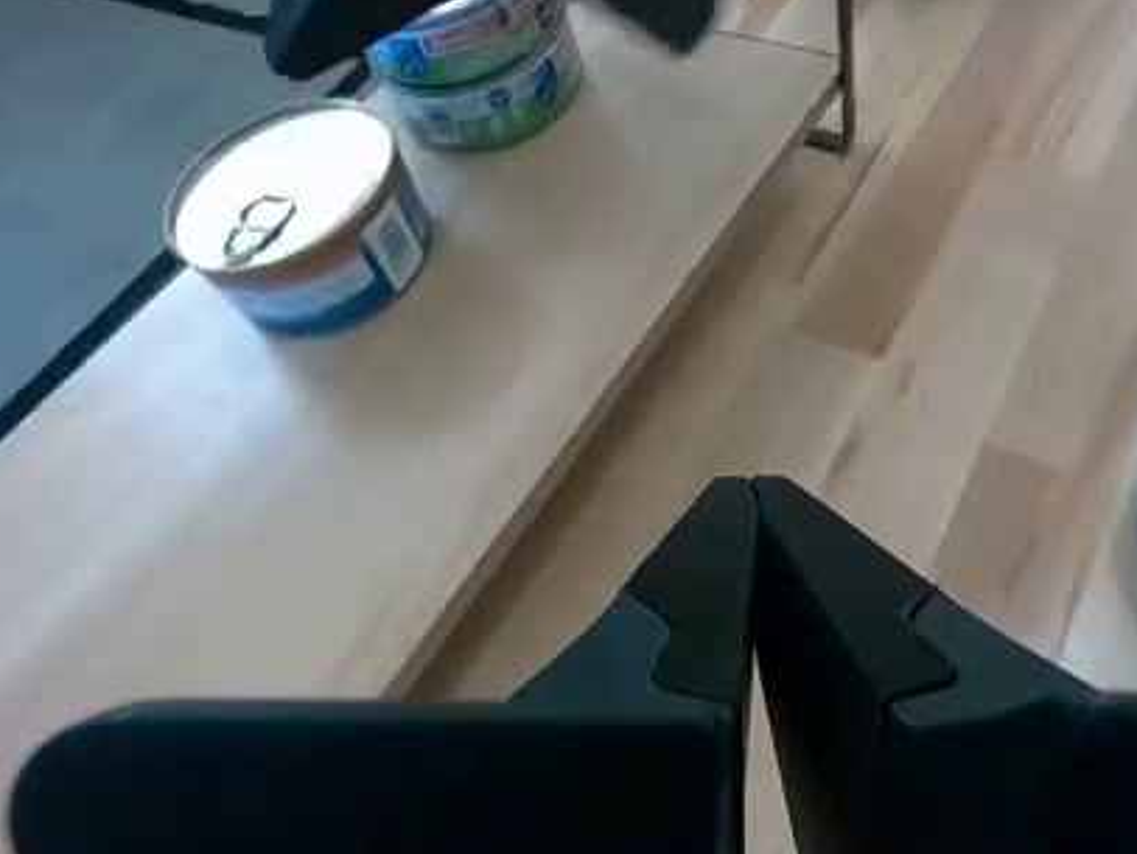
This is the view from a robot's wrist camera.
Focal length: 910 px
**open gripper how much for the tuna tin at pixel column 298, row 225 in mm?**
76 millimetres

